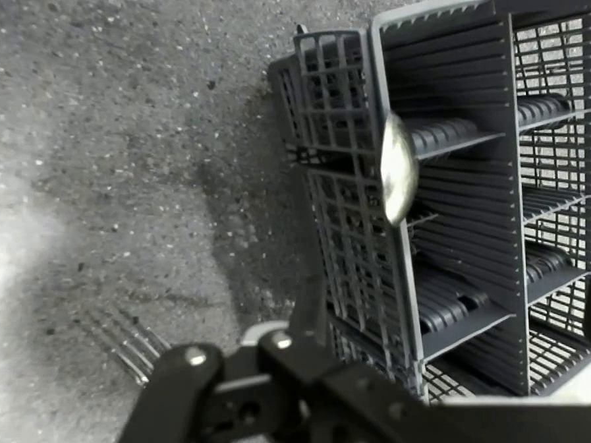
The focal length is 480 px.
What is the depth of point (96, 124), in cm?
24.5
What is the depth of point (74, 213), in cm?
24.7
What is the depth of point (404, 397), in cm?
8.8
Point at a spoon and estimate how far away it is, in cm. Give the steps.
Pixel: (397, 167)
Opposite edges: (399, 118), (399, 221)
Apparent size = 221 − 118 = 103 px
Real size ≈ 3.9 cm
Depth = focal length × real size / apparent size = 480 × 3.9 / 103 = 18.2 cm
